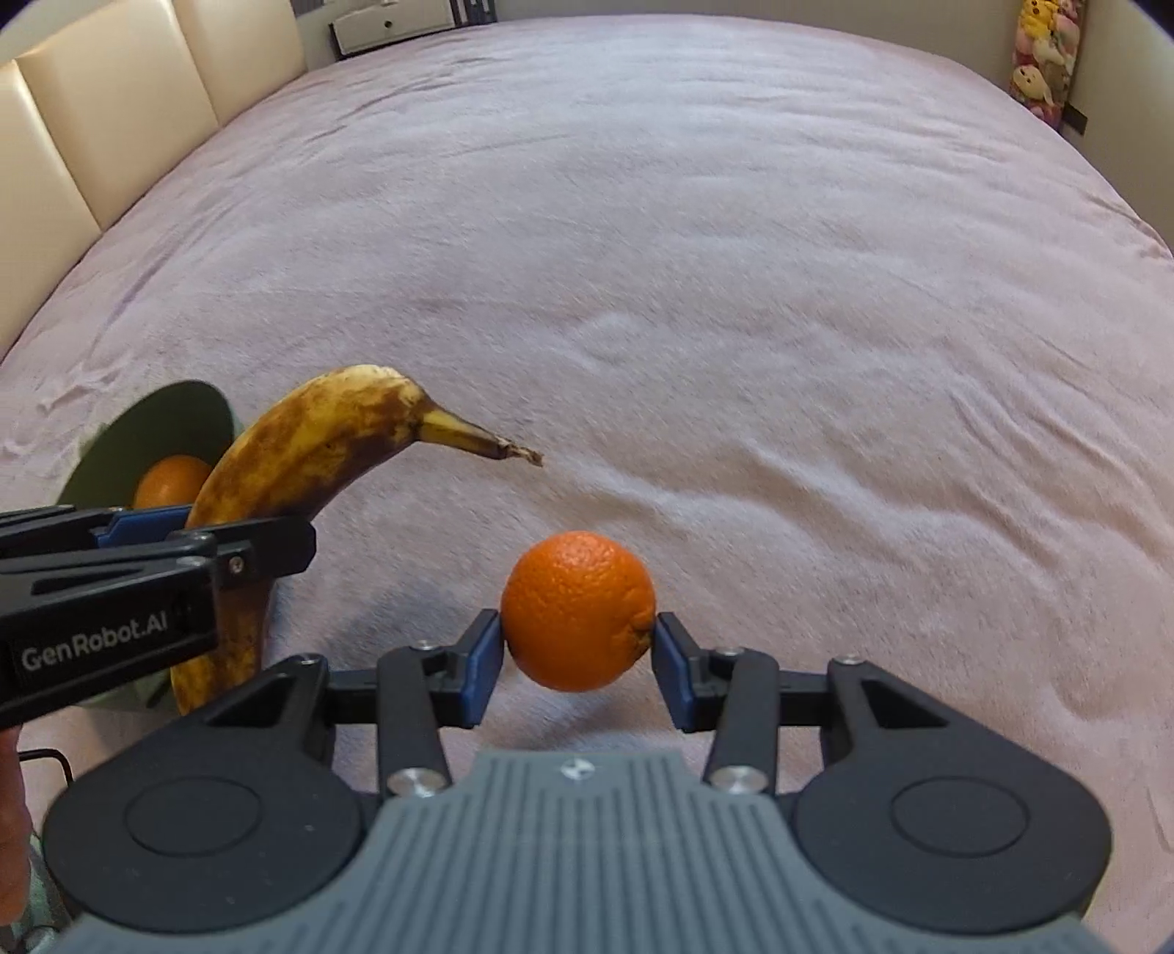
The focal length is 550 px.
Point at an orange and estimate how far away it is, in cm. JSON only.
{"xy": [577, 601], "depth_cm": 13.1}
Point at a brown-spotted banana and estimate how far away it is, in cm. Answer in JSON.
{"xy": [348, 419], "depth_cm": 15.9}
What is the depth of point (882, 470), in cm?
25.4
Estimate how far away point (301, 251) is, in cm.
45.9
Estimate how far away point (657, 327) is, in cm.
32.8
